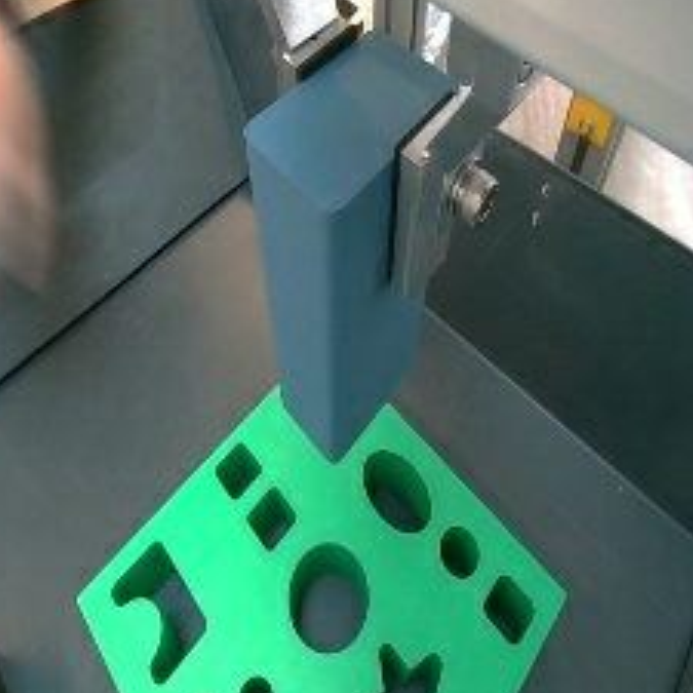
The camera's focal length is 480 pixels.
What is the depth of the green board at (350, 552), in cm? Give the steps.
True size ≈ 27.6 cm
Edges: (121, 552), (528, 552)
Apparent size = 528 - 121 = 407 px
Depth = focal length * true size / apparent size = 480 * 27.6 / 407 = 32.6 cm
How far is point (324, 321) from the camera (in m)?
0.13
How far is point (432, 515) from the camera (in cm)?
33.6
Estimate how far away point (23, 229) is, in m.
0.46
